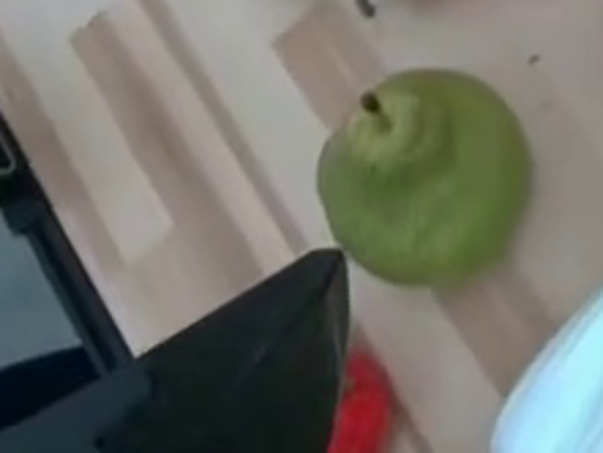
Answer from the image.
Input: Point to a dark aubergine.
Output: This photo doesn't show any dark aubergine.
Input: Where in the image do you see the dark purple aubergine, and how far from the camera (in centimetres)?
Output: I can't see the dark purple aubergine here.
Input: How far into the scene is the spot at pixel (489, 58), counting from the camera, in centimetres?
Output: Depth: 35.3 cm.
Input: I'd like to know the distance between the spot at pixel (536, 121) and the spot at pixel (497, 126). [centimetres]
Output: Just about 4.1 cm.
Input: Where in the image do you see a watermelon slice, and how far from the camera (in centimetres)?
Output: I don't see the watermelon slice anywhere in the frame.
